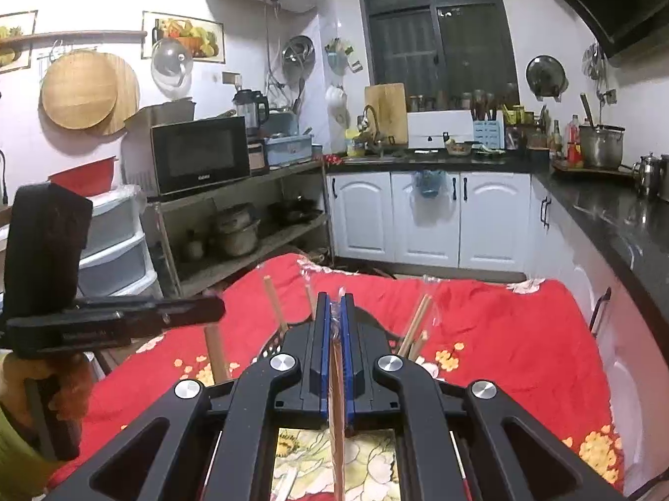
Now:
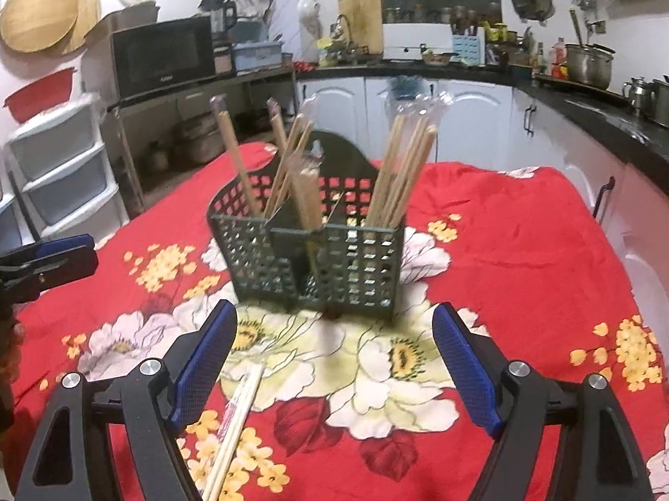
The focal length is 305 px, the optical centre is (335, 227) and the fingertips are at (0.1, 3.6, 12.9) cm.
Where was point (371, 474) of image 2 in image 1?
out of view
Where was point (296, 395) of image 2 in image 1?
[321, 490]
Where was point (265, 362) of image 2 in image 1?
[299, 466]
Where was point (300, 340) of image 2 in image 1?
[326, 452]
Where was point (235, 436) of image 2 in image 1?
out of view
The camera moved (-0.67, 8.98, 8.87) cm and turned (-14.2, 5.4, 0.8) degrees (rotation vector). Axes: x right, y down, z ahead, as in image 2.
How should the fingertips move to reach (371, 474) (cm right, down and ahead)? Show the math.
In image 1: out of view, so can't triangulate
Estimated depth ≈ 15.5 cm
Right of the camera ≈ 2.4 cm
Down from the camera ≈ 16.7 cm
Offset = (right, down, depth) - fingertips = (2.4, 16.7, 15.5) - (0.1, 3.6, 12.9) = (2.3, 13.1, 2.6) cm
Between the fingers? no
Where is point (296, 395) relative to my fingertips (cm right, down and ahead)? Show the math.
In image 1: (321, 490)
Lens distortion: too large to triangulate
Estimated depth ≈ 21.5 cm
Right of the camera ≈ -3.1 cm
Down from the camera ≈ 13.4 cm
Offset = (right, down, depth) - fingertips = (-3.1, 13.4, 21.5) - (0.1, 3.6, 12.9) = (-3.2, 9.8, 8.6) cm
Between the fingers? no
